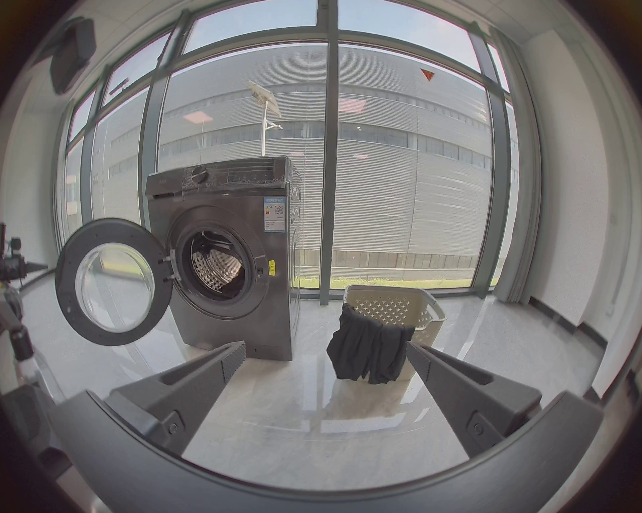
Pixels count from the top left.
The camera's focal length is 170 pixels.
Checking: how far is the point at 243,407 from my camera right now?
About 49.0 cm.
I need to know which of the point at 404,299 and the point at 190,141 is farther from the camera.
The point at 190,141 is more distant.
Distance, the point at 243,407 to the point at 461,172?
roughly 191.5 cm
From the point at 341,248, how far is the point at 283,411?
98.7 cm or so.
